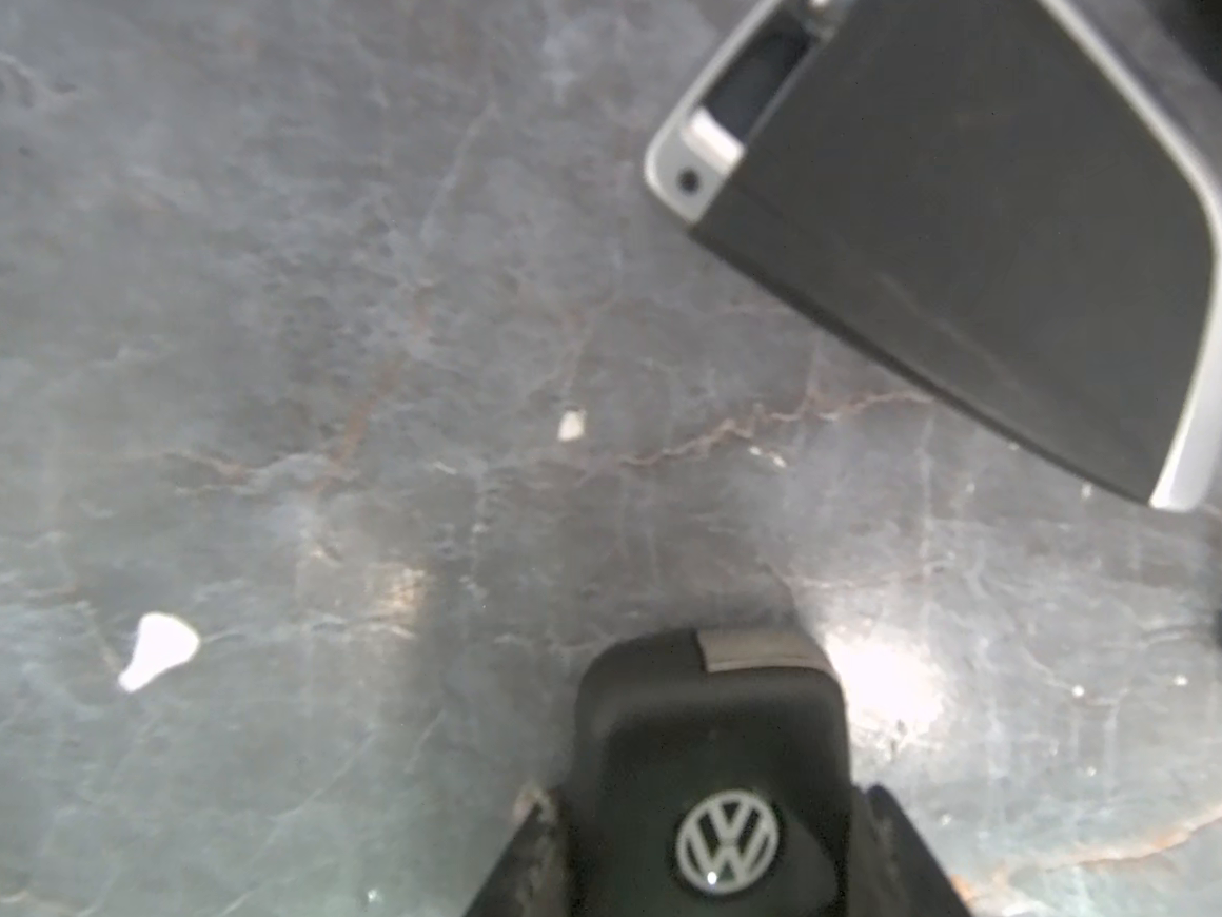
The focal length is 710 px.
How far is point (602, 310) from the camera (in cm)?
8.4
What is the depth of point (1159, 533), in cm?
9.9
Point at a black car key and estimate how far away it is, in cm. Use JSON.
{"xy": [705, 794], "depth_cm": 7.9}
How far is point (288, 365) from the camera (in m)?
0.081
